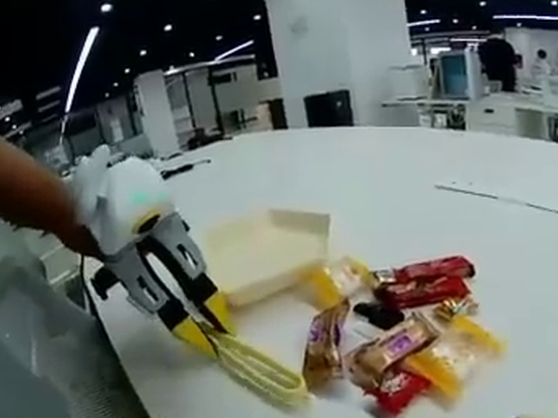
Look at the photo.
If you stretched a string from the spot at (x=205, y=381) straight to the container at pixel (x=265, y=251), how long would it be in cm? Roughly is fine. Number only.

23

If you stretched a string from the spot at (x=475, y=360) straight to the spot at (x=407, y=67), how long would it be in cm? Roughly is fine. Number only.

285

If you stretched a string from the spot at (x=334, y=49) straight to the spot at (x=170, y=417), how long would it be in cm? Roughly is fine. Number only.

324

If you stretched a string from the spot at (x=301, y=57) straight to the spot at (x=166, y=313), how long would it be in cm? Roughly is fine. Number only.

342

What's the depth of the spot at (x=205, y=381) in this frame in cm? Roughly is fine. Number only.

28

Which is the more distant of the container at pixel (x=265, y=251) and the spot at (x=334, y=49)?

spot at (x=334, y=49)

